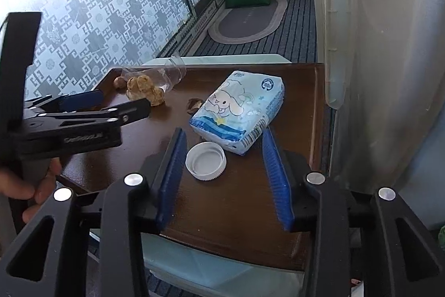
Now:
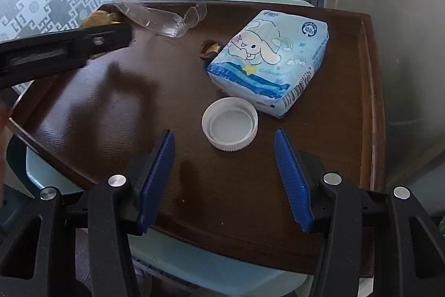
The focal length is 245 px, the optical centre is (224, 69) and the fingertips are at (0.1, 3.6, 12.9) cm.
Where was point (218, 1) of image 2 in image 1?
[196, 65]
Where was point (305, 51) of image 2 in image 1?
[262, 103]
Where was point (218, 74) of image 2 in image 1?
[196, 126]
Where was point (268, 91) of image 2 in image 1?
[231, 136]
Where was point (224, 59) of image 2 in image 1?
[201, 114]
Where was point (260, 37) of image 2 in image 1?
[229, 95]
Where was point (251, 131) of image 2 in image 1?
[221, 165]
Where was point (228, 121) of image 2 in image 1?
[205, 159]
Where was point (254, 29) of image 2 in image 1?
[226, 88]
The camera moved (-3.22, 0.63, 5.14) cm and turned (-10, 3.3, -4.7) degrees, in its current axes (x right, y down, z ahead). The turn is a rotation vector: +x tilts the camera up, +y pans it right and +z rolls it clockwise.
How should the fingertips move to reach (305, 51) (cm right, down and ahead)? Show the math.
Match in image 1: (262, 103)
Lens distortion: small
Without the rotation = (262, 103) rotated by (10, -3.3, 4.7) degrees = (246, 62)
Parallax in x = 246 - 305 = -59 px
Pixels from centre = 246 - 224 = 22 px
Depth = (focal length * move right - pixels from centre * move ahead) / parallax = (245 * (-3.22) - 22 * 5.14) / (-59) = (-788.9 - 113.08) / (-59) = -901.98 / (-59) = 15.3 cm
Right of the camera ≈ 5.3 cm
Down from the camera ≈ -1.1 cm
Offset = (right, down, depth) - fingertips = (5.3, -1.1, 15.3) - (0.1, 3.6, 12.9) = (5.2, -4.7, 2.4) cm
Would the fingertips close on that exact spot? no
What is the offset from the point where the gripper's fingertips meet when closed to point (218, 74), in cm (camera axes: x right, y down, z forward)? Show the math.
Match in image 1: (196, 126)
Lens distortion: small
Without the rotation = (196, 126) rotated by (10, -3.3, 4.7) degrees = (180, 80)
Parallax in x = 180 - 218 = -38 px
Pixels from centre = 180 - 224 = -44 px
Depth = (focal length * move right - pixels from centre * move ahead) / parallax = (245 * (-3.22) - (-44) * 5.14) / (-38) = (-788.9 - (-226.16)) / (-38) = -562.74 / (-38) = 14.8 cm
Right of the camera = (x - centre x) * depth / focal length = (218 - 224) * 14.8 / 245 = -0.4 cm
Down from the camera = (y - centre y) * depth / focal length = (74 - 69) * 14.8 / 245 = 0.3 cm
Offset = (right, down, depth) - fingertips = (-0.4, 0.3, 14.8) - (0.1, 3.6, 12.9) = (-0.5, -3.3, 1.9) cm
Would the fingertips close on that exact spot? no
